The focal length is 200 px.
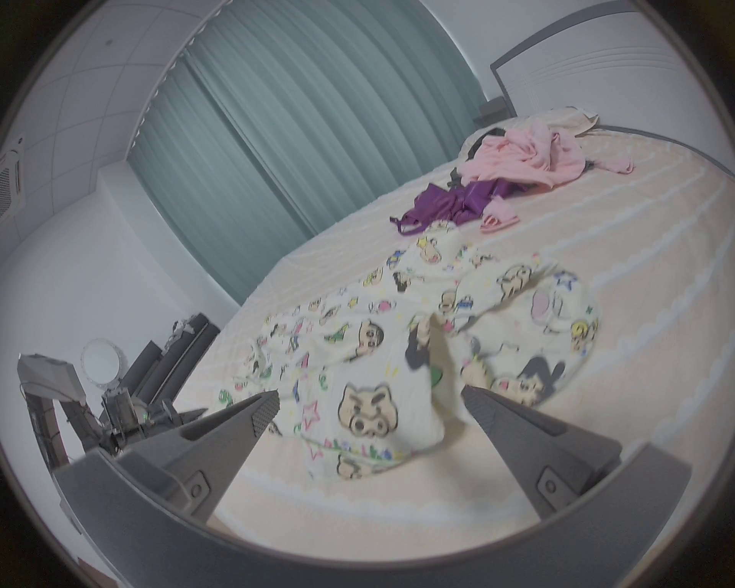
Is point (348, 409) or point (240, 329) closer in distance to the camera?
point (348, 409)

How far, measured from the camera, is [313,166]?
1338 millimetres

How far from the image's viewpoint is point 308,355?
304 millimetres

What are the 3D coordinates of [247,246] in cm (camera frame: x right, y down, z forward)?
(-120.2, -48.0, 178.7)

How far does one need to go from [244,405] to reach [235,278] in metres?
2.495

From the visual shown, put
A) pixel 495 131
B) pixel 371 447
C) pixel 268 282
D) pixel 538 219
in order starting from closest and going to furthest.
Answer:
pixel 371 447 < pixel 538 219 < pixel 495 131 < pixel 268 282

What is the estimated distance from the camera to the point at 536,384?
10.7cm

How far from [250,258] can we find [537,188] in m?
2.229

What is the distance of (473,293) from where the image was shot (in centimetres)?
20.4

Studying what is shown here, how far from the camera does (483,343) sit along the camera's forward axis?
160 millimetres

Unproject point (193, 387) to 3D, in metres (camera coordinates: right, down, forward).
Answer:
(-0.639, 0.344, 0.540)

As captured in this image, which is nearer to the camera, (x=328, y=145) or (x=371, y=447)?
(x=371, y=447)

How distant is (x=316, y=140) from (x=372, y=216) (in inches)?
38.09

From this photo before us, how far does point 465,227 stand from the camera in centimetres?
34.6

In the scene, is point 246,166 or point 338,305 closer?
point 338,305

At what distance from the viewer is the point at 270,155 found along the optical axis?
128.9 cm

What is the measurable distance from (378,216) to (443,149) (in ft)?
3.322

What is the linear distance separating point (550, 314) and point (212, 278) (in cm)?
288.6

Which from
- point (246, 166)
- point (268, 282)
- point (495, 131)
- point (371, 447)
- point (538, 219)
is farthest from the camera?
point (246, 166)

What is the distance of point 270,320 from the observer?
1.707ft

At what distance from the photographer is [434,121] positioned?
1.093 meters

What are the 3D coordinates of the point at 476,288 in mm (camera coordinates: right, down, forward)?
(123, -7, 206)

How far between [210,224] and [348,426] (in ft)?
7.639
